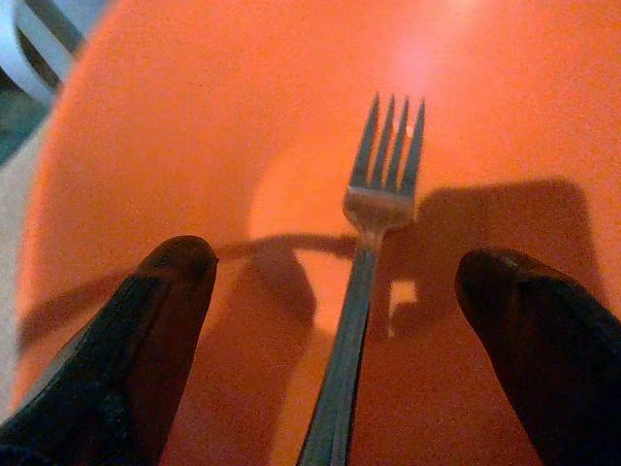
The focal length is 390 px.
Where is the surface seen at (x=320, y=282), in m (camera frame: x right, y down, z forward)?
(0.004, 0.018, 0.131)

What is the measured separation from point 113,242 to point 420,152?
10.5 centimetres

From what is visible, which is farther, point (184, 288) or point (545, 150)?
point (545, 150)

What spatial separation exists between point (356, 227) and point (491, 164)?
0.051 metres

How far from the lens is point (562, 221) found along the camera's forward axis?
0.392 feet

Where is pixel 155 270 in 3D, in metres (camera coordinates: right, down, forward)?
(-0.031, 0.008, 0.079)

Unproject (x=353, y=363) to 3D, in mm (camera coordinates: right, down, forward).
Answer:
(10, 31, 90)

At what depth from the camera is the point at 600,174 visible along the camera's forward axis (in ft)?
0.376

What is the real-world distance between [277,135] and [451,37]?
0.071m

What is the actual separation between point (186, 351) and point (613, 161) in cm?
12.6

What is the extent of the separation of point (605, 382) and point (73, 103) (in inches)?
5.39

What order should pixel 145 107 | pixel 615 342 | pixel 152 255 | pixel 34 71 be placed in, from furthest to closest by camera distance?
1. pixel 34 71
2. pixel 145 107
3. pixel 152 255
4. pixel 615 342

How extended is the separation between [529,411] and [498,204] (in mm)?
73

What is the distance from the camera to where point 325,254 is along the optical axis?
0.441ft

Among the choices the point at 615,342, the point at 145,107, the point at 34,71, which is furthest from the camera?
the point at 34,71

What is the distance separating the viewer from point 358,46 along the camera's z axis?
0.467 feet

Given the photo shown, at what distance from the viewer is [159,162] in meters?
0.124

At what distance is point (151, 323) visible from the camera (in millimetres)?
67

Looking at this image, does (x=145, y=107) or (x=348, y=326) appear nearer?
(x=348, y=326)

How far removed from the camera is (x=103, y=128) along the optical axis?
114mm

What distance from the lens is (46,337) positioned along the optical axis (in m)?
0.087

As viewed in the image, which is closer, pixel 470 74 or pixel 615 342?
pixel 615 342

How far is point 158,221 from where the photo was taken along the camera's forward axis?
0.390 ft
